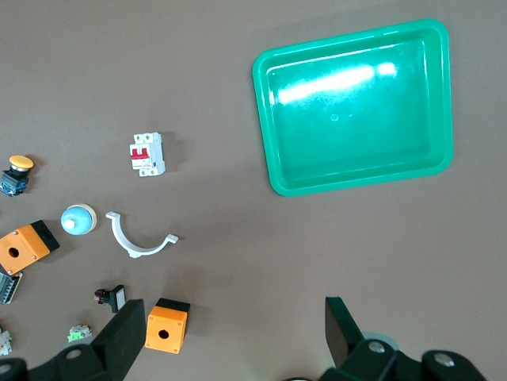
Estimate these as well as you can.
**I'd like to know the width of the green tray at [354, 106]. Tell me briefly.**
Something like 33.6 centimetres.

